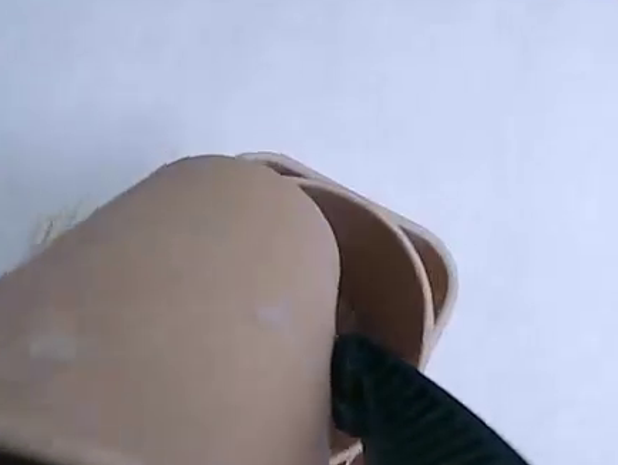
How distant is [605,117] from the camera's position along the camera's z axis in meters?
0.355

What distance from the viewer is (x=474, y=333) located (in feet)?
1.062

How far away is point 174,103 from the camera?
0.359m

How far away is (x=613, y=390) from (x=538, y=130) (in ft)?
0.466

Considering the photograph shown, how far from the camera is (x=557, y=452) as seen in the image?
0.308 metres

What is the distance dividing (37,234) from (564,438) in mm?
283

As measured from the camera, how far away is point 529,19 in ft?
1.221

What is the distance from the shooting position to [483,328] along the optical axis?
0.324m

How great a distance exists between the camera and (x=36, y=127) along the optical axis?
14.03 inches

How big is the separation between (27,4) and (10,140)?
83 mm

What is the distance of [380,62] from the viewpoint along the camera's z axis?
0.366m

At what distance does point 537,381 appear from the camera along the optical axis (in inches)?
12.48

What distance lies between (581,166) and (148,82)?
242mm

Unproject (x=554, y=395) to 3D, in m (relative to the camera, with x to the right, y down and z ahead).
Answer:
(0.121, 0.081, 0.315)

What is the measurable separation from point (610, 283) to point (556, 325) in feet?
0.124

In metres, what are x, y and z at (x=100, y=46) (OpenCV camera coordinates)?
(-0.116, -0.104, 0.369)

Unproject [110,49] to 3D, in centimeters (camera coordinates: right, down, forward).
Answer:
(-11.1, -10.2, 36.9)
